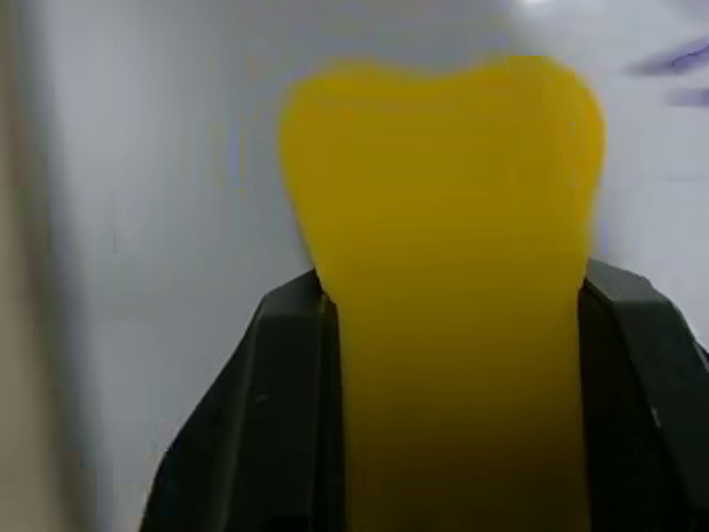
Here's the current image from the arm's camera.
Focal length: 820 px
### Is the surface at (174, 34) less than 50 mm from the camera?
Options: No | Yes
No

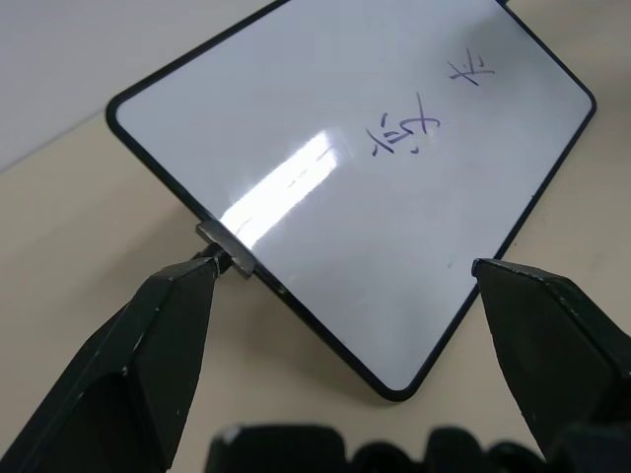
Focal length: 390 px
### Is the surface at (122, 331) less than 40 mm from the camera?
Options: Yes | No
No

